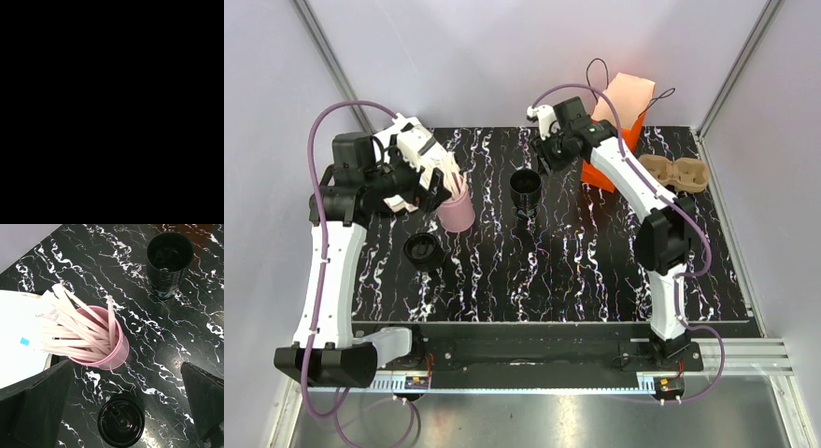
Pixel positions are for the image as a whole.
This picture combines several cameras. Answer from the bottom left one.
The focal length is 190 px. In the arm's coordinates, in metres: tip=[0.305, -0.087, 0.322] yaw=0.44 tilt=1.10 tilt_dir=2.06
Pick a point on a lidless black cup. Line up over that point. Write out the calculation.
Lidless black cup: at (168, 258)
Spot straight below the gripper: (140, 379)
Error right in the picture ~ 0.066 m
Error up in the picture ~ 0.260 m
Picture right, in the arm's axes = (cos(yaw), sin(yaw)) = (cos(0.44), sin(0.44)) = (0.905, 0.426)
Picture up, in the arm's axes = (-sin(yaw), cos(yaw)) = (-0.426, 0.905)
Move = error right * picture right + error up * picture up = 0.066 * (0.905, 0.426) + 0.260 * (-0.426, 0.905) = (-0.051, 0.263) m
Goal = tip + move = (0.305, -0.087) + (-0.051, 0.263) = (0.254, 0.176) m
Length of the move = sqrt((-0.051)**2 + 0.263**2) = 0.268 m
Lined up already (within 0.02 m)? 0.268 >= 0.02, so no
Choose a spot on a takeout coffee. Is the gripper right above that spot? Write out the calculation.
Takeout coffee: at (120, 422)
Spot straight below the gripper: (140, 379)
Error right in the picture ~ -0.036 m
Error up in the picture ~ -0.085 m
Picture right, in the arm's axes = (cos(yaw), sin(yaw)) = (cos(0.44), sin(0.44)) = (0.905, 0.426)
Picture up, in the arm's axes = (-sin(yaw), cos(yaw)) = (-0.426, 0.905)
Move = error right * picture right + error up * picture up = -0.036 * (0.905, 0.426) + (-0.085) * (-0.426, 0.905) = (0.004, -0.092) m
Goal = tip + move = (0.305, -0.087) + (0.004, -0.092) = (0.309, -0.179) m
Length of the move = sqrt(0.004**2 + (-0.092)**2) = 0.092 m
Lined up (within 0.02 m)? 0.092 >= 0.02, so no
